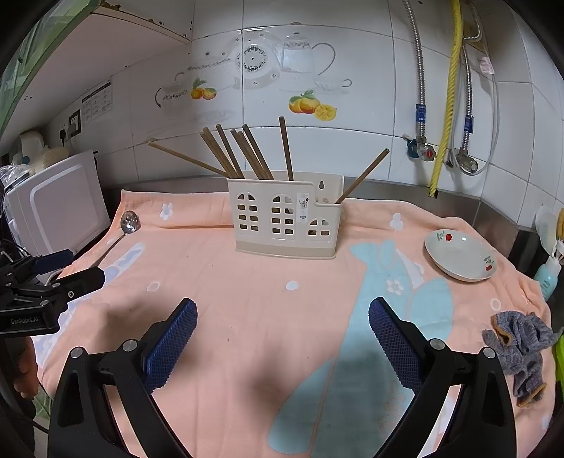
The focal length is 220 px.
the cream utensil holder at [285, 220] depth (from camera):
0.359 metres
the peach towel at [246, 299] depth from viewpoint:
0.304 metres
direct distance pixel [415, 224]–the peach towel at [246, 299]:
0.406 metres
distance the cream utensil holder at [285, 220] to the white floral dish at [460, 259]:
0.386 metres
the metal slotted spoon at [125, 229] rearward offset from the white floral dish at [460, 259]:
0.130 metres
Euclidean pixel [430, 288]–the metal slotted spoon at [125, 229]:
0.711 metres
